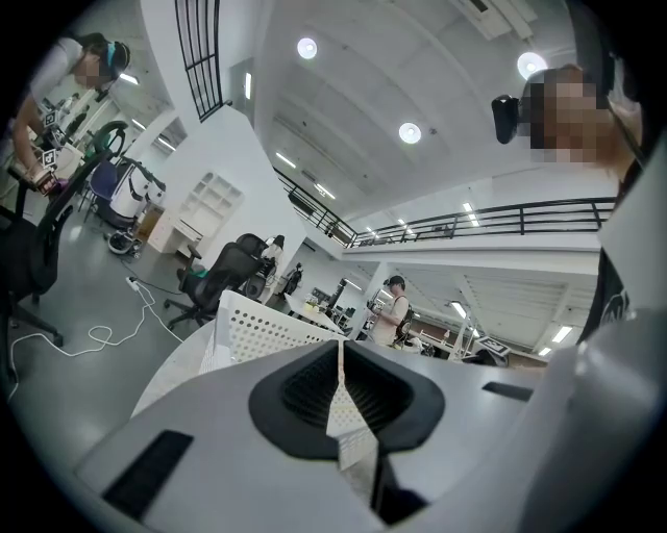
Input: For this image, determine the depth of the spot at pixel (x=311, y=180). Roughly is fine.
Output: Approximately 775 cm
Input: For this image, determine the depth of the spot at pixel (x=225, y=146). Roughly is fine.
Output: Approximately 263 cm
Input: For this image, determine the depth of the basket located at (x=261, y=333). Roughly is fine.
Output: Approximately 29 cm
Input: For this image, determine the depth of the spot at pixel (x=460, y=297). Roughly is fine.
Output: Approximately 371 cm
Input: For this image, determine the depth of the spot at pixel (x=248, y=176). Roughly is fine.
Output: Approximately 298 cm
Input: For this image, determine the depth of the spot at pixel (x=365, y=171). Roughly is fine.
Output: Approximately 558 cm
Input: Which of these two is further from the camera: the spot at pixel (x=302, y=268), the spot at pixel (x=246, y=148)?
Output: The spot at pixel (x=302, y=268)
Input: Between the spot at pixel (x=302, y=268) and the basket located at (x=261, y=333), how far is it? Roughly is fine.
Output: Approximately 551 cm
